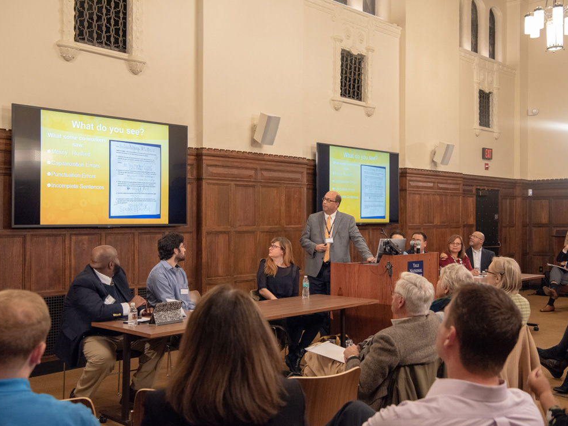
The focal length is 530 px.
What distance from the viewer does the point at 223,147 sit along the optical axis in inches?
272

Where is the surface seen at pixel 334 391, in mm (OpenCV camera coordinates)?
(240, 843, 2490)

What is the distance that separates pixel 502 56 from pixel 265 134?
7.89m

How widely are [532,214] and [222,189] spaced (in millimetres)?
8575

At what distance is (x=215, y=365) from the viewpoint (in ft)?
4.98

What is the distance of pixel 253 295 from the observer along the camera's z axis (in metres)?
5.70

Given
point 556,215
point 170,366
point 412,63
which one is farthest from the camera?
point 556,215

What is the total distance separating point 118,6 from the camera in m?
6.10

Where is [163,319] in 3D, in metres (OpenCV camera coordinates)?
(-0.89, 0.78, 3.90)

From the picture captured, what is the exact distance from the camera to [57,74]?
5537 mm

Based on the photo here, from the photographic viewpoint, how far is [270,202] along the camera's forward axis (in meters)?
7.45

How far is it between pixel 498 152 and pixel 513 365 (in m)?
9.87

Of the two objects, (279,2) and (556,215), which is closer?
(279,2)

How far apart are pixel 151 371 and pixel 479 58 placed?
10.0 metres

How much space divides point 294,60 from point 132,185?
10.3 ft

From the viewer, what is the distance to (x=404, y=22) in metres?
9.54

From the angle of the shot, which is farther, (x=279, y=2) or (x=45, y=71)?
(x=279, y=2)

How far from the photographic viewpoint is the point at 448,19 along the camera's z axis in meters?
10.3

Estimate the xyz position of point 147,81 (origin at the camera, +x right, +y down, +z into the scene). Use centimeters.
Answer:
(-161, -155, 626)

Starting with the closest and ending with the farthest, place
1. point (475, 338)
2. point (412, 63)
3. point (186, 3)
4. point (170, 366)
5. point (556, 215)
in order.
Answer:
point (475, 338)
point (170, 366)
point (186, 3)
point (412, 63)
point (556, 215)

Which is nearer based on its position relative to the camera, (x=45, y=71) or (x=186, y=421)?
(x=186, y=421)

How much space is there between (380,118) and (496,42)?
4913 millimetres

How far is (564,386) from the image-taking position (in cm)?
470
